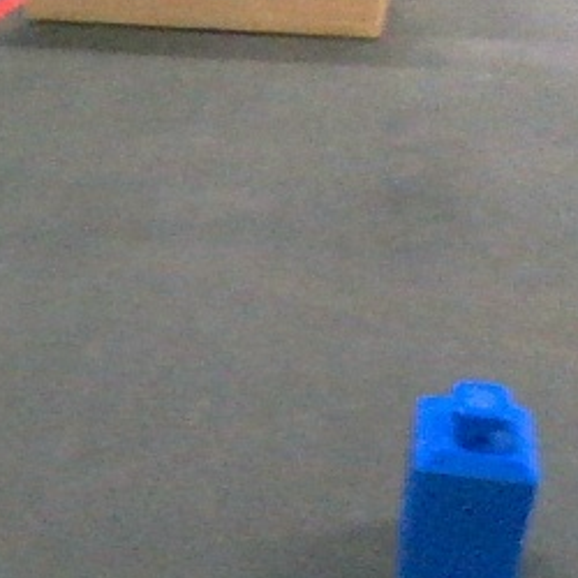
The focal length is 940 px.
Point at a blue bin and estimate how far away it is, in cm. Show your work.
Pixel: (475, 449)
Edges: (408, 483), (533, 502)
Size in pixels = sqrt((533 - 408)^2 + (502 - 483)^2) = 126 px
Real size: about 4.6 cm
Depth = focal length * real size / size in pixels = 940 * 4.6 / 126 = 34.3 cm
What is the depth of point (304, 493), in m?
0.440
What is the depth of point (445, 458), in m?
0.348
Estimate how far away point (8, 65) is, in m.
1.066
